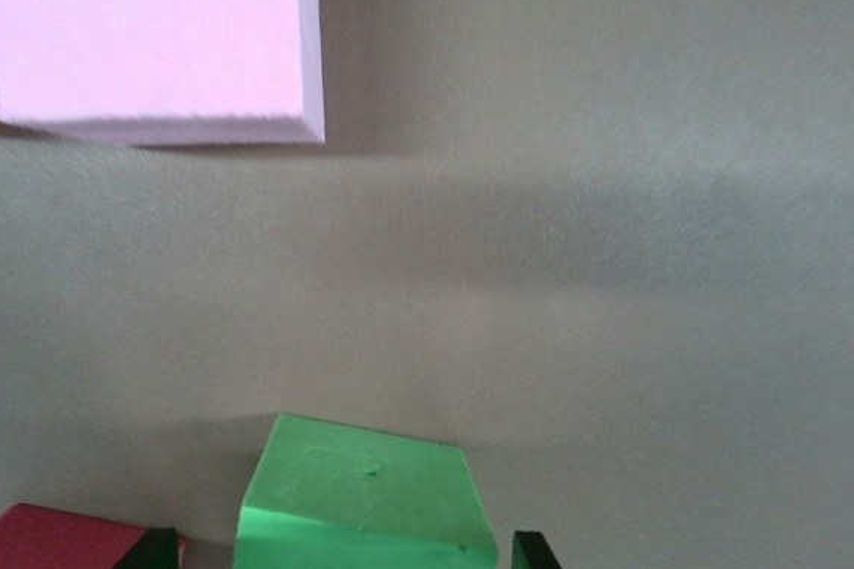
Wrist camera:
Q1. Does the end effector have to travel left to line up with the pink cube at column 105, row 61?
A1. Yes.

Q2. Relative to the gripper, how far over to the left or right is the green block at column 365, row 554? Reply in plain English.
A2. Just about 7 mm right.

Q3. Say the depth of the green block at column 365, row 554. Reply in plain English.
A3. 133 mm, roughly.

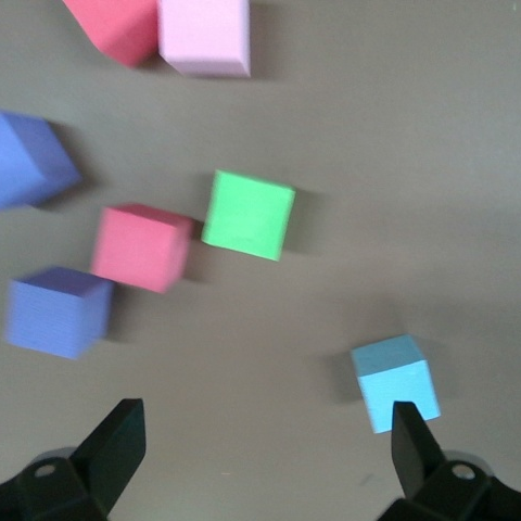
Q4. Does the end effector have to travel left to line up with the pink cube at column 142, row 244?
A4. Yes.

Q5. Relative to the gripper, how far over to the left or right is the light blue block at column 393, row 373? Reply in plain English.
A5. Just about 97 mm right.

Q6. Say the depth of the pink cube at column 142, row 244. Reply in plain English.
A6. 347 mm, roughly.

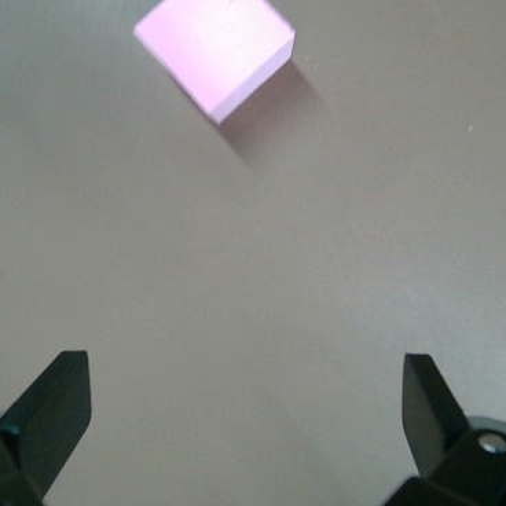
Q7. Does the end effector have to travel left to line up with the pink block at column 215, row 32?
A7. Yes.

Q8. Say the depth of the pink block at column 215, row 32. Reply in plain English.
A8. 279 mm, roughly.

